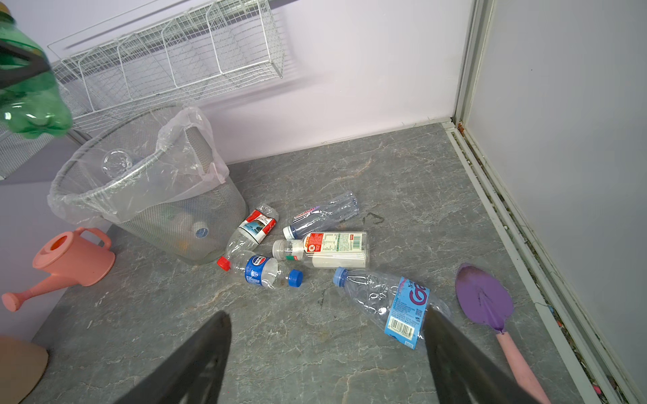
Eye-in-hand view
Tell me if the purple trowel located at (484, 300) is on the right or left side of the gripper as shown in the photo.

right

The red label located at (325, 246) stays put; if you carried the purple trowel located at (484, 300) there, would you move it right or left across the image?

left

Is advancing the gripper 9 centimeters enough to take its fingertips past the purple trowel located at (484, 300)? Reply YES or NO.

NO

